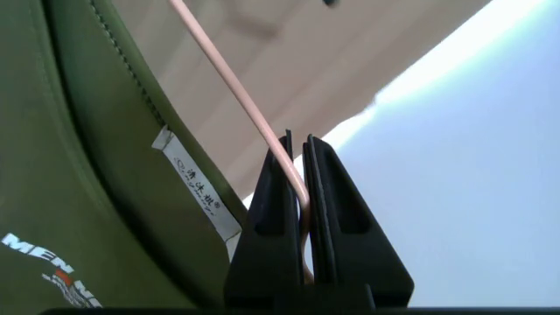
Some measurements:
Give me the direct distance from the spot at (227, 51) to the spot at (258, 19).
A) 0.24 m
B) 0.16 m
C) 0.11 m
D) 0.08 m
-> C)
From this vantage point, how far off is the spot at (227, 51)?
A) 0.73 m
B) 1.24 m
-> A)
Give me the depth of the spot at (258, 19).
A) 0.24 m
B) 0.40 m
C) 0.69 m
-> C)
